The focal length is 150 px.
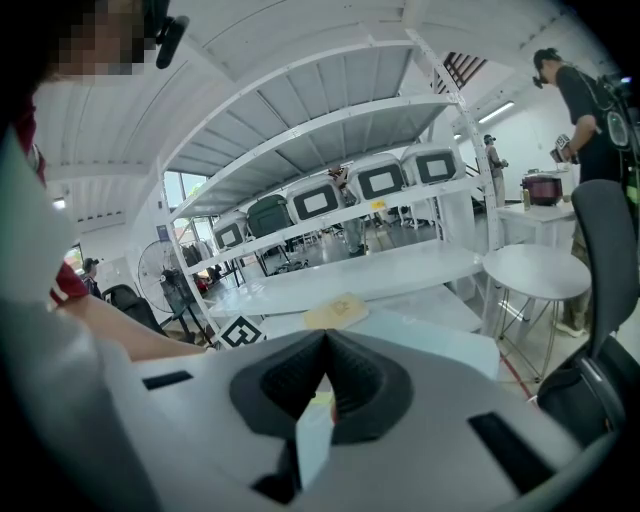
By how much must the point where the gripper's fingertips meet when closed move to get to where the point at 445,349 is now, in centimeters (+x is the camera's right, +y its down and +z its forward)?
(29.7, 18.0, 16.1)

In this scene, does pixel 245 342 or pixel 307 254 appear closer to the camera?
pixel 245 342

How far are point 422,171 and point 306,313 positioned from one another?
88.1cm

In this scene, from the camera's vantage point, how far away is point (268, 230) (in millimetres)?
927

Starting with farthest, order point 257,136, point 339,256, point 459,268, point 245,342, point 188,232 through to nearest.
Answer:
point 188,232, point 339,256, point 257,136, point 459,268, point 245,342

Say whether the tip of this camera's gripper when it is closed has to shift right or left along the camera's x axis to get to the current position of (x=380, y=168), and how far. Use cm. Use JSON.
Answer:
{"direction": "right", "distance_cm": 29.7}

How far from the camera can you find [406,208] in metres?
3.800

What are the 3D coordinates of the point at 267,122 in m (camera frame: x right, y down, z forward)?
(-0.438, -0.993, 0.886)

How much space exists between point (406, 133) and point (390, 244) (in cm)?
186.4

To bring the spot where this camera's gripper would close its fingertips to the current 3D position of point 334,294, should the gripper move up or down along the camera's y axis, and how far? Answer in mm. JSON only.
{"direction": "down", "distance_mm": 166}

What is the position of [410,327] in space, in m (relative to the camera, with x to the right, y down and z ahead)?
(0.255, 0.222, 0.388)

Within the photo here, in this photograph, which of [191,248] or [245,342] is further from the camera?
[191,248]

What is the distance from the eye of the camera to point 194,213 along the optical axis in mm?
1001

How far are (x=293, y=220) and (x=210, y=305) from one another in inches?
41.32

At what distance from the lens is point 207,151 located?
88.8 centimetres

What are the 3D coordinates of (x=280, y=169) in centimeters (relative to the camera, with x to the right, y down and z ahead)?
(-31.1, -58.4, 94.6)

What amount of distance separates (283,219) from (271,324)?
1.152 metres

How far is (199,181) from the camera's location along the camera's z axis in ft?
11.999

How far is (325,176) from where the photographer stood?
0.807 meters

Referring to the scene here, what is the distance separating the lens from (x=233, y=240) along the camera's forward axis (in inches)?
37.55

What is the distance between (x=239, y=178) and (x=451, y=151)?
1271 millimetres

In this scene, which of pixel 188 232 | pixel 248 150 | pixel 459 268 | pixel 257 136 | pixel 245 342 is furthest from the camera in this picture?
pixel 188 232

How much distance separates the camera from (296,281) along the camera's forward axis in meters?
1.127

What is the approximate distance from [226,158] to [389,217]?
4.452m

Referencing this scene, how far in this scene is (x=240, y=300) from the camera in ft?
3.428

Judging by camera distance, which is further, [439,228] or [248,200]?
[248,200]

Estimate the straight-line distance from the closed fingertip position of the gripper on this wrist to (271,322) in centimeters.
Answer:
165.2
